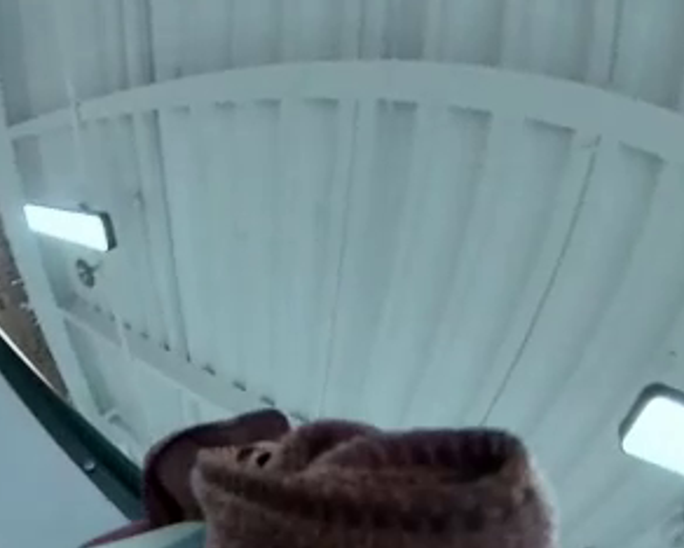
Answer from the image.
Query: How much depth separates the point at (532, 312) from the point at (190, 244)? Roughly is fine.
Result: 0.6 m
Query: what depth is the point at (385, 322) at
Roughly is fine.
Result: 1.4 m
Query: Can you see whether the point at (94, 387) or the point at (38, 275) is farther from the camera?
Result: the point at (94, 387)
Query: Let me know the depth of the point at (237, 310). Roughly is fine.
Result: 1.8 m
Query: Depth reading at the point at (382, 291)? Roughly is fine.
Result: 1.4 m
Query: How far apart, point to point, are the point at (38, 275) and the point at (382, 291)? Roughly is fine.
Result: 3.0 m
